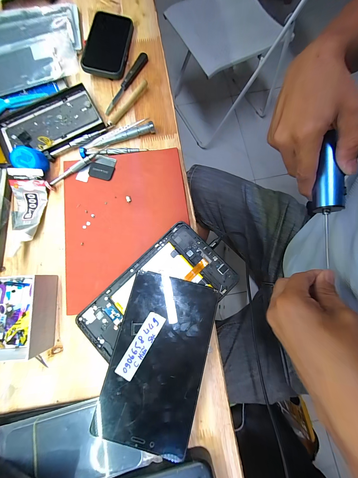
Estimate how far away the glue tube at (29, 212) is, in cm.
28.5
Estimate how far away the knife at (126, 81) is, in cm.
34.8
